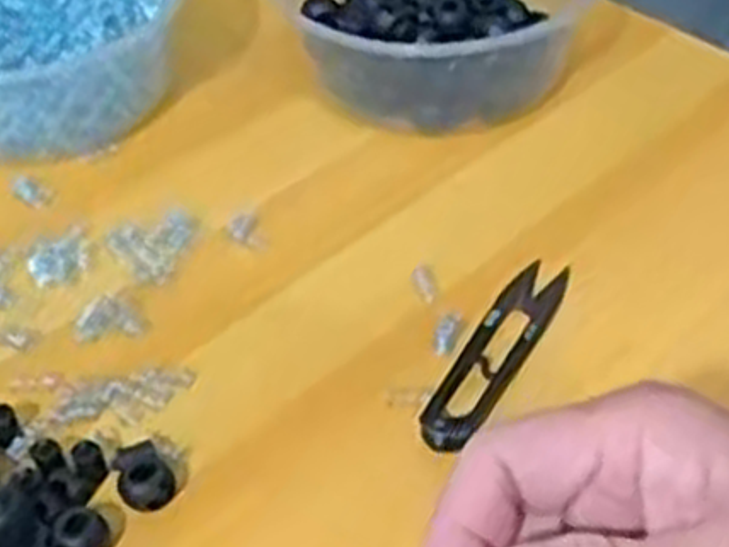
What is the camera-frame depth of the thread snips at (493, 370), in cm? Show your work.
Opposite edges: (563, 267), (437, 454)
Actual size parallel to the image plane ≈ 7.9 cm
Size in the image = sqrt((563 - 437)^2 + (454 - 267)^2) = 225 px
Focal length ≈ 1310 px
Distance from the camera = focal length * actual size / size in the image = 1310 * 7.9 / 225 = 46.0 cm
